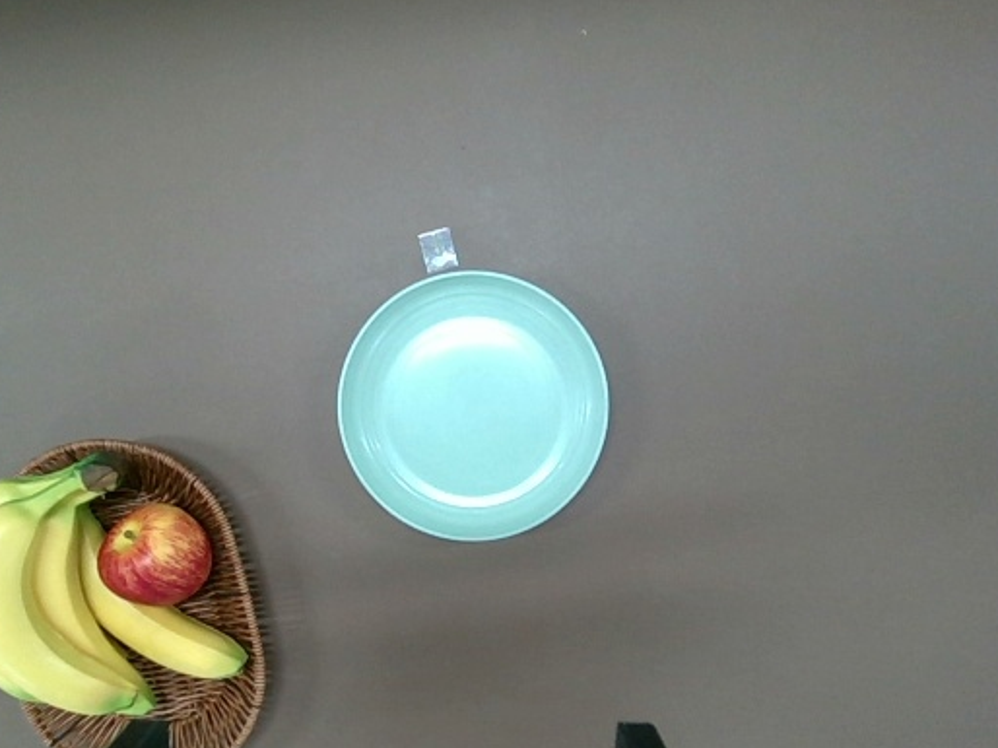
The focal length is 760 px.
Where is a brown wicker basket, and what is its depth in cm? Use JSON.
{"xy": [210, 715], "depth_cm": 60.4}
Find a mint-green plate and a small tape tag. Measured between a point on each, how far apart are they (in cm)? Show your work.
Mint-green plate: at (472, 391), depth ≈ 56.8 cm
Small tape tag: at (439, 251), depth ≈ 56.2 cm
Gap across the image ≈ 10.7 cm
Depth gap = 56.8 - 56.2 = 0.6 cm
Total distance = √(gap across the image² + depth gap²) = √(10.7² + 0.6²) = 10.7 cm
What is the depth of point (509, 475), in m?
0.571
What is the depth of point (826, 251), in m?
0.543
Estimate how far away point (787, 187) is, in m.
0.540
